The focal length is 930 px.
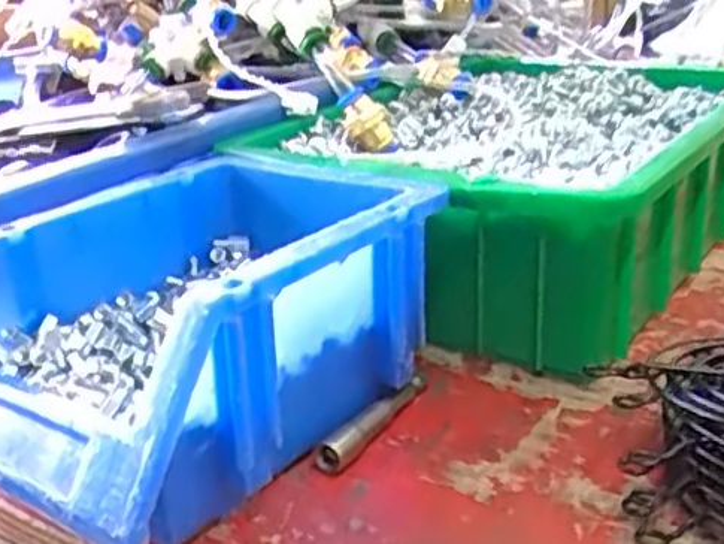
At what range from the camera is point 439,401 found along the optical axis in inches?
12.85

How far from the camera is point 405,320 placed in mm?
299

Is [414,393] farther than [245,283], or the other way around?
[414,393]

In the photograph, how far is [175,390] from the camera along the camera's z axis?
0.224 metres

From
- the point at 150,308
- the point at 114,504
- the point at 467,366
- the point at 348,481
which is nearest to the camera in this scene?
the point at 114,504

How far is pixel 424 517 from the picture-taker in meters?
0.264

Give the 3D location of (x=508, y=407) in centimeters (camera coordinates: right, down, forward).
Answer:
(5.1, 4.7, 32.3)

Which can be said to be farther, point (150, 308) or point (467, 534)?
point (150, 308)

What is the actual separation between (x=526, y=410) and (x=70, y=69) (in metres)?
0.353

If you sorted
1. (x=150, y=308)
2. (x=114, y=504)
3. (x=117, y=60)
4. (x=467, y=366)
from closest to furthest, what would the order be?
1. (x=114, y=504)
2. (x=150, y=308)
3. (x=467, y=366)
4. (x=117, y=60)

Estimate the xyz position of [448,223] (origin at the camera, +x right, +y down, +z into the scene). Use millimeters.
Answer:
(30, -17, 328)

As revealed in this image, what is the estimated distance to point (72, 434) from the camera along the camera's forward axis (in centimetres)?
23.8

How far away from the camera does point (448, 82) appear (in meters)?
0.460

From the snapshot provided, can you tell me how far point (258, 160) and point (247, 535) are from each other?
15.6 cm

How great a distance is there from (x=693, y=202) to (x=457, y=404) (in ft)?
0.495

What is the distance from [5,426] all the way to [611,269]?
208 millimetres

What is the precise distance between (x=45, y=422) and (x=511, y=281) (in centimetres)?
18.0

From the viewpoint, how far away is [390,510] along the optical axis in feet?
0.879

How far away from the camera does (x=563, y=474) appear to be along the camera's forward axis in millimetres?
282

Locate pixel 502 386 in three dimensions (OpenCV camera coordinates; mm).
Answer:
(51, 41, 337)

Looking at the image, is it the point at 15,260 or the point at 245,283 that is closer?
the point at 245,283

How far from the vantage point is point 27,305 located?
0.298 metres

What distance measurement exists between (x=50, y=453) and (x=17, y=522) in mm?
44
